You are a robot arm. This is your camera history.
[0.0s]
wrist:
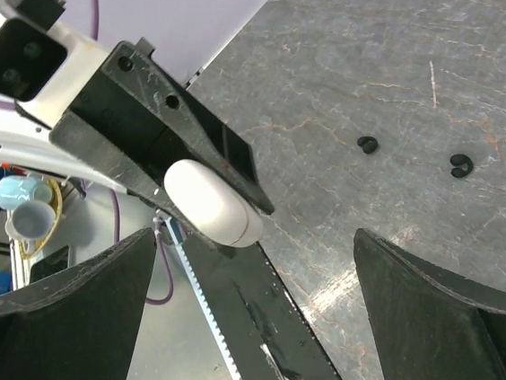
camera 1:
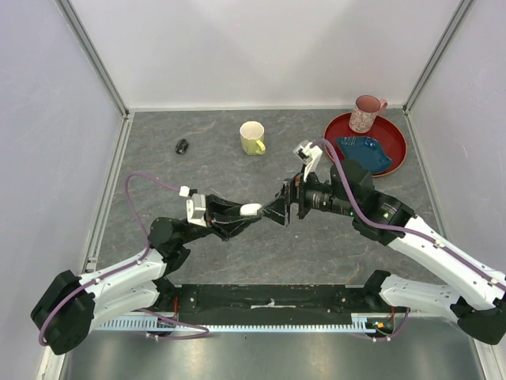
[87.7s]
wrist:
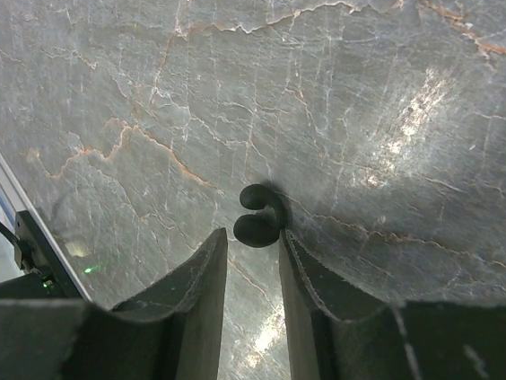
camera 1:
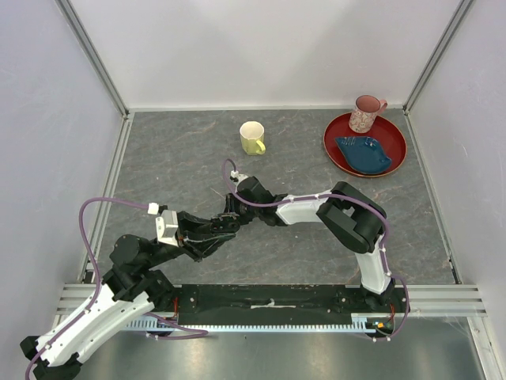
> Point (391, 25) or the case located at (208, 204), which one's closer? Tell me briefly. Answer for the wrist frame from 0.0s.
The case located at (208, 204) is nearer the lens.
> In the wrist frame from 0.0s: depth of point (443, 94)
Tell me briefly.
Maybe 0.424 m.
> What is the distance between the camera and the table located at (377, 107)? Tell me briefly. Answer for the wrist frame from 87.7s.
It's roughly 0.117 m from the lens.
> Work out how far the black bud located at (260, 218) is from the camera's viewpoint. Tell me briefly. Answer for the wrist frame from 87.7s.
Somewhere near 0.156 m.
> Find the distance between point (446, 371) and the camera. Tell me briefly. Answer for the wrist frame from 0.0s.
I'd say 0.077 m.
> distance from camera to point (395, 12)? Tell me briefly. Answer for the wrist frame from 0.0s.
Looks like 0.496 m.
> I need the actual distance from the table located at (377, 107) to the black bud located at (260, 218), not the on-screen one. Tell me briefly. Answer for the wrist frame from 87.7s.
Roughly 0.068 m in a straight line.
